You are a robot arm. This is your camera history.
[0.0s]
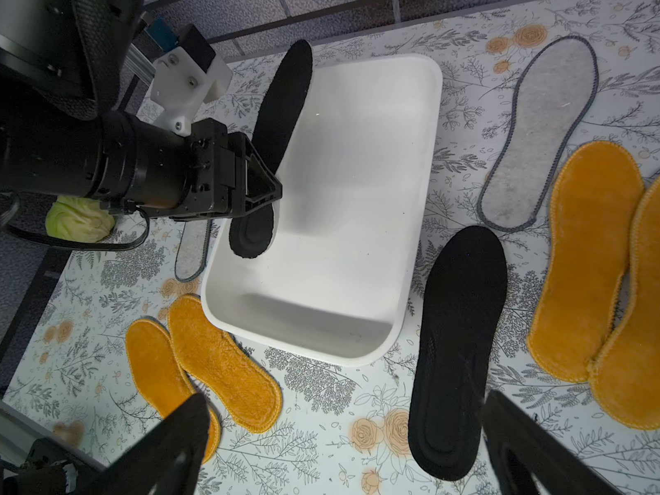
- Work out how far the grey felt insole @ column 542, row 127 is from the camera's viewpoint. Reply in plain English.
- Close to 0.318 metres.
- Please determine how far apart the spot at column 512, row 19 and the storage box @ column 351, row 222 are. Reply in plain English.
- I'd say 0.361 metres.
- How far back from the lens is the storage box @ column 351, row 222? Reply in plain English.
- About 0.372 metres.
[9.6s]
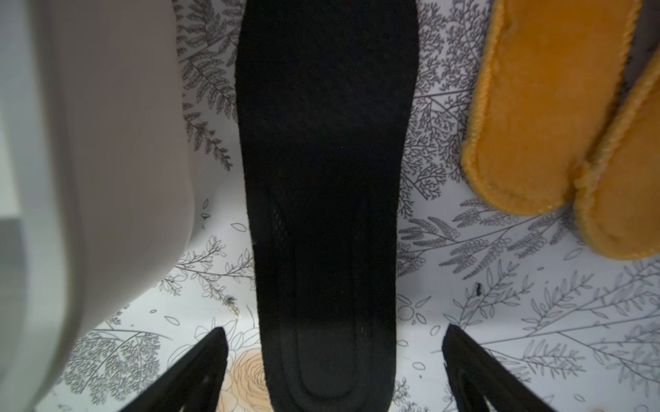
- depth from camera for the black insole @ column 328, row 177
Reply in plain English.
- The camera is 0.105 metres from the black insole @ column 328, row 177.
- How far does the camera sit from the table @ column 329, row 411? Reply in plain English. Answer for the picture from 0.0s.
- Roughly 0.311 metres.
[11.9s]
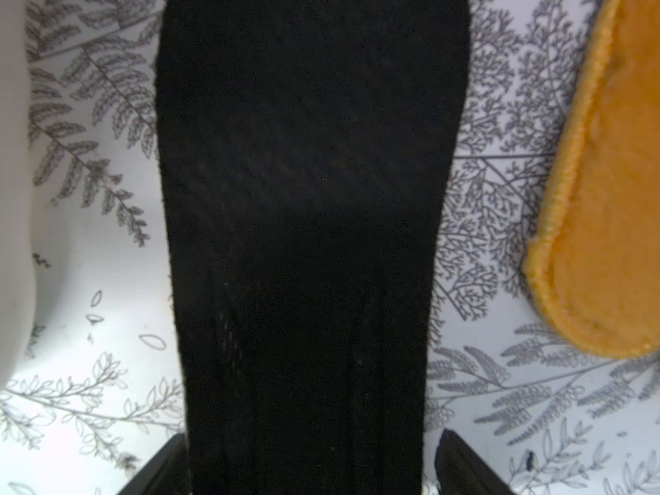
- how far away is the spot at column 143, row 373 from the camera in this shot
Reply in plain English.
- Roughly 0.093 metres from the viewpoint.
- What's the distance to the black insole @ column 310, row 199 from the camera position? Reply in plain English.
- 0.084 metres, roughly.
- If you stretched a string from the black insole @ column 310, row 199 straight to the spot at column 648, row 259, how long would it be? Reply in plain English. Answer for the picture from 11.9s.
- 0.093 metres
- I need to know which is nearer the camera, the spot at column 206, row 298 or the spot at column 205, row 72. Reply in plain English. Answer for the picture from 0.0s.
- The spot at column 205, row 72 is in front.
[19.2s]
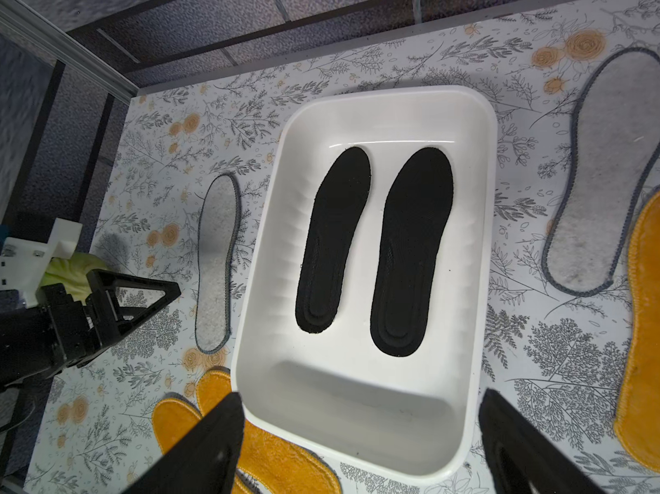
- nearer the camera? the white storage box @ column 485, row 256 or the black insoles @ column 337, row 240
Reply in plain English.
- Pretty sure it's the white storage box.
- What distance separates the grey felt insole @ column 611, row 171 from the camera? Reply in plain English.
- 0.257 metres, roughly.
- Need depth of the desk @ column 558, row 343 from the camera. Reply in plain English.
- The camera is 0.249 metres from the desk @ column 558, row 343.
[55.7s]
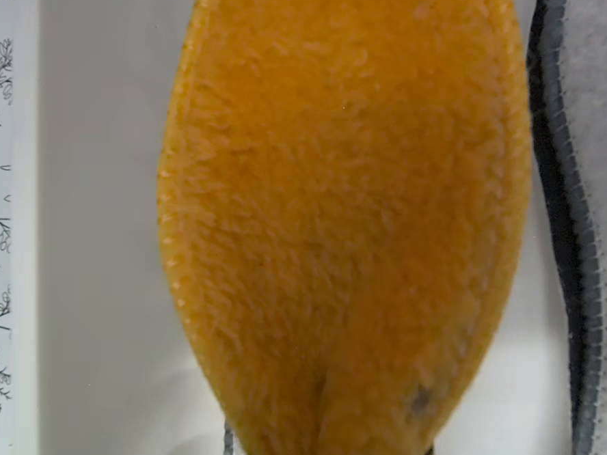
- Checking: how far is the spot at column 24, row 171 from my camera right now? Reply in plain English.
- Looks like 0.111 metres.
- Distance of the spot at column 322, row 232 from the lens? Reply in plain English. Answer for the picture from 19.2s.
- Roughly 0.366 metres from the viewpoint.
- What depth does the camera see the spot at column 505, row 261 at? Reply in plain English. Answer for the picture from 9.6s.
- The spot at column 505, row 261 sits about 0.113 metres away.
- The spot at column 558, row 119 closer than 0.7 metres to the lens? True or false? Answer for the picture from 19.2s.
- true
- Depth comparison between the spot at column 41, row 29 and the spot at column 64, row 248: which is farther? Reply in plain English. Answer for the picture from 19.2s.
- The spot at column 41, row 29 is farther.
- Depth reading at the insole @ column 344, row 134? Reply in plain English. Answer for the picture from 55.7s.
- Roughly 0.092 metres from the viewpoint.
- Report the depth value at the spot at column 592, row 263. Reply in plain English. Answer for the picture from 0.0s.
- The spot at column 592, row 263 sits about 0.255 metres away.
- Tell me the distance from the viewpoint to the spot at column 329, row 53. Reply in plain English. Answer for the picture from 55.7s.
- 0.094 metres, roughly.
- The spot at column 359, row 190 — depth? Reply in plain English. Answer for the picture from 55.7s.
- It's roughly 0.090 metres from the lens.
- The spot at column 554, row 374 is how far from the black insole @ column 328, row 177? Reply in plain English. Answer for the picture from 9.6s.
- Roughly 0.150 metres.
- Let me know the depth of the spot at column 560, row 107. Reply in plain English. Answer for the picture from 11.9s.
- I'd say 0.097 metres.
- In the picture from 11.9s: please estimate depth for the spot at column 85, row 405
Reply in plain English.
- About 0.092 metres.
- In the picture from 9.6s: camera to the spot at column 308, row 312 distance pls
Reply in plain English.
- The camera is 0.110 metres from the spot at column 308, row 312.
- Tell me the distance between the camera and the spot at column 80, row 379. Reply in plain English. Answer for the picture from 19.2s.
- I'd say 0.518 metres.
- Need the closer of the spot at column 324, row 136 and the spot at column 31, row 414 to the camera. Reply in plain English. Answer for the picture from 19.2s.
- The spot at column 324, row 136 is in front.
